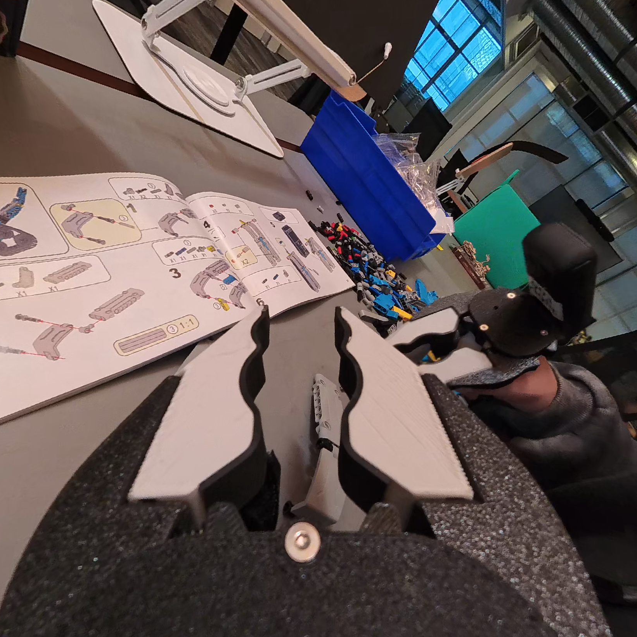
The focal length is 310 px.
| which nearer the point at 62,159 or the point at 551,438 | The point at 62,159 |
| direct distance the point at 424,158–the point at 62,159 | 3.912 m |
| sensor-to-point at 424,158 distance | 3.544 m |
| the point at 260,283 vs the point at 26,399 closest | The point at 26,399 |
